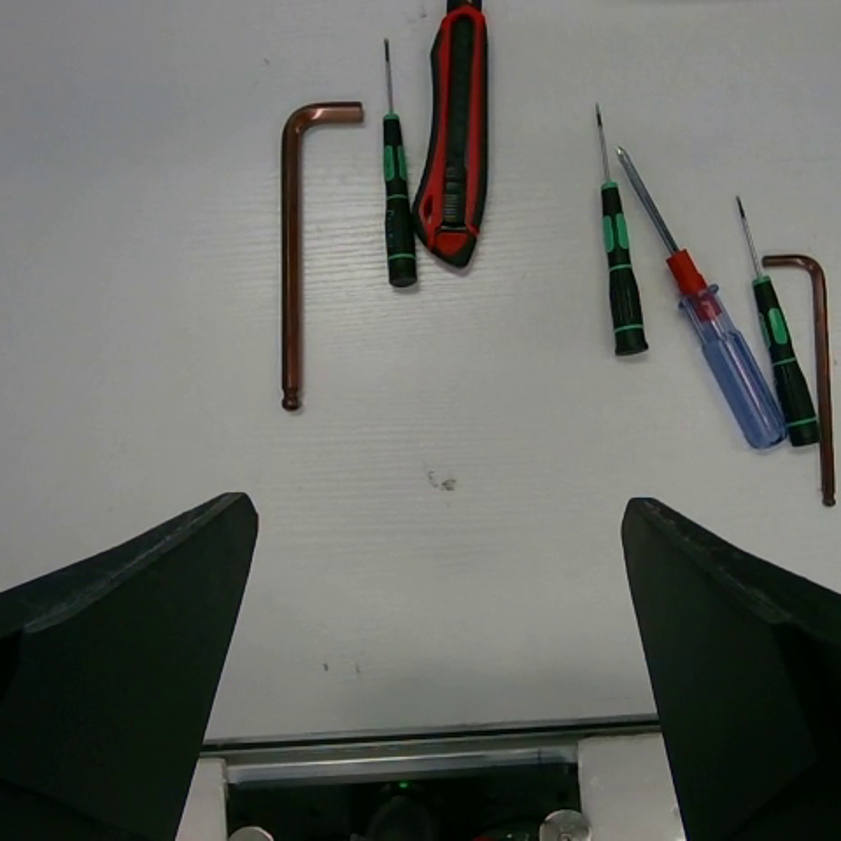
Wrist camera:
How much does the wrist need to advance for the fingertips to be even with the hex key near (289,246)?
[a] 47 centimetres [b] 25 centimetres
b
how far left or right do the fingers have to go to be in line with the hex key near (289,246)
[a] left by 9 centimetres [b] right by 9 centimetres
a
